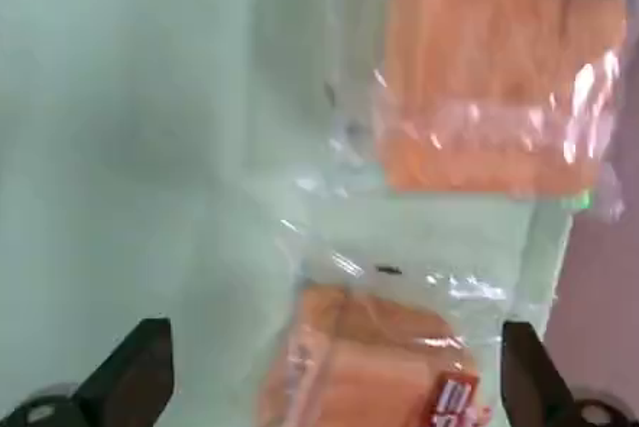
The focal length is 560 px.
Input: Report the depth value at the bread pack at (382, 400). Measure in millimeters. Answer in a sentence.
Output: The bread pack at (382, 400) has a depth from the camera of 229 mm.
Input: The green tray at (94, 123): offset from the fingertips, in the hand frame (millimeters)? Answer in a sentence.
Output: To bring the fingertips to the green tray at (94, 123), the gripper must move 97 mm left, 52 mm up and 62 mm forward.
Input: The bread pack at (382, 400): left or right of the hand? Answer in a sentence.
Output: To grasp the bread pack at (382, 400), the jaws have to slide right.
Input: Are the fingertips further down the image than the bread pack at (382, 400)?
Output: No.
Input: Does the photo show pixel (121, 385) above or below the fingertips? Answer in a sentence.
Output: In the photo, pixel (121, 385) is below the fingertips.
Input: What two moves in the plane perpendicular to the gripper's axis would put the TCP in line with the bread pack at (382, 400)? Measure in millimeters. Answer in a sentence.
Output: The in-plane displacement from the gripper axis to the bread pack at (382, 400) amounts to 12 mm right and 62 mm down.
